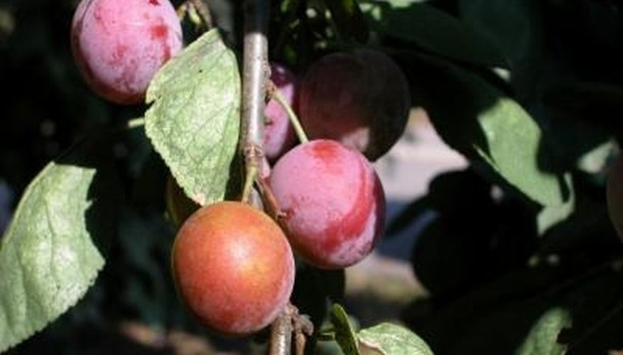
| the pink plum @ (329, 203) - width | 2.6 cm |
| the green leaf @ (197, 116) width across | 2.4 cm |
| gripper opening for the red blushed plum @ (233, 267) | 3.1 cm |
